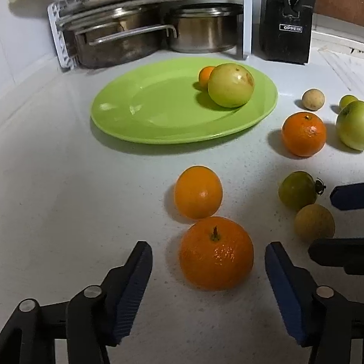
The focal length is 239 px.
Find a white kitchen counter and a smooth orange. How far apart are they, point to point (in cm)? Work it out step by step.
White kitchen counter: at (17, 193), depth ≈ 18.5 cm
Smooth orange: at (198, 192), depth ≈ 14.8 cm
Offset across the image ≈ 18.8 cm
Depth offset = 18.5 - 14.8 = 3.7 cm
Distance = sqrt(offset across the image^2 + depth offset^2) = sqrt(18.8^2 + 3.7^2) = 19.2 cm
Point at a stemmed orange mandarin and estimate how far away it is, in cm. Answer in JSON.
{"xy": [216, 252], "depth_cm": 11.2}
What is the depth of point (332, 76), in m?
0.354
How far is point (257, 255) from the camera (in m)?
0.145
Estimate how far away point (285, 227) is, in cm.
15.8
